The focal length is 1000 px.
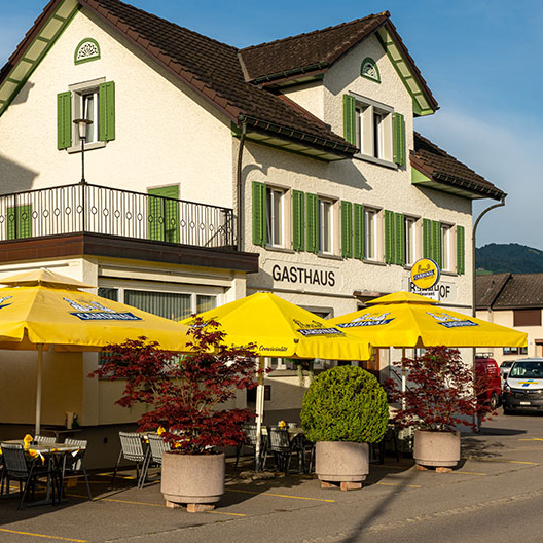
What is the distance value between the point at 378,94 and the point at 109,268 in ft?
39.1

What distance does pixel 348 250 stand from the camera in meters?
24.9

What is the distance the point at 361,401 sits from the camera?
574 inches

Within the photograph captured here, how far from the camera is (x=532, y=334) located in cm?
7445

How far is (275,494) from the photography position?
13.9 m

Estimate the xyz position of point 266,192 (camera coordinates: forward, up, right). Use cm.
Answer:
(2226, 175, -10)

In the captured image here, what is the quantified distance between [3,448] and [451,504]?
18.7 ft

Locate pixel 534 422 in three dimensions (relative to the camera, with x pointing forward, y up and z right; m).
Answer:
(29.94, -4.47, 7.79)

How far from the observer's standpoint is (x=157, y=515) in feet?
39.2

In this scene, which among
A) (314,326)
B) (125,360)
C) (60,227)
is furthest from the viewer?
(60,227)

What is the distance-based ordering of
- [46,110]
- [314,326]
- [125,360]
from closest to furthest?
[125,360]
[314,326]
[46,110]

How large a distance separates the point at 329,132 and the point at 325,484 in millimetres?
11317

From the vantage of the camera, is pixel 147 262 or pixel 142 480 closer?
pixel 142 480

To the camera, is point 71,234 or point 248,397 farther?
point 248,397

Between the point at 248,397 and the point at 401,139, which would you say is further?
the point at 401,139

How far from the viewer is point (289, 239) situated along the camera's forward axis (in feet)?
75.2

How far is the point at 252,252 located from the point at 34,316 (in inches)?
360

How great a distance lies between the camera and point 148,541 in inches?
402

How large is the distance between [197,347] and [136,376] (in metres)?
0.86

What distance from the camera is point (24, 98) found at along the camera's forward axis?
2453cm

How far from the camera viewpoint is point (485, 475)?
16242mm

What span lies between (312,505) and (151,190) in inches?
426

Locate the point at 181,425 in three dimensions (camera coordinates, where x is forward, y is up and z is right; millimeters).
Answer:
(12273, -1878, -1099)
